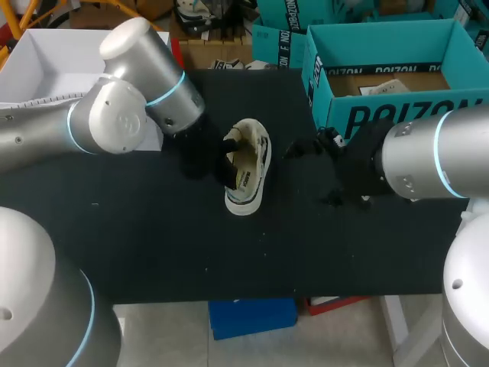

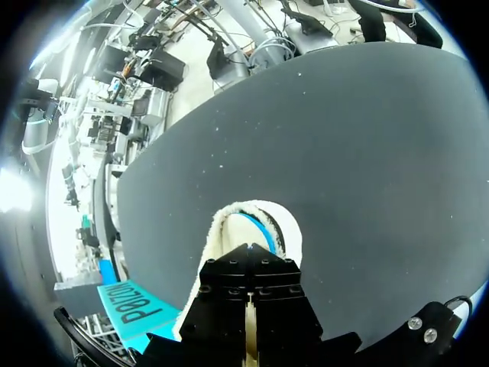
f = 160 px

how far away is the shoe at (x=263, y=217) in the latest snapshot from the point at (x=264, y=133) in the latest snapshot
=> approximately 98mm
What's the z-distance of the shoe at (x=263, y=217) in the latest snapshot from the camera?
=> approximately 106mm
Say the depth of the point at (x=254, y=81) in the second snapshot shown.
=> approximately 176mm
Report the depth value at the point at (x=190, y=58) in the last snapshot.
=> approximately 1617mm
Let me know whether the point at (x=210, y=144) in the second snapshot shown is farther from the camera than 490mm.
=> no
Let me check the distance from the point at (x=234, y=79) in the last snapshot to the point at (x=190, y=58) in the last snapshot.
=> approximately 1666mm
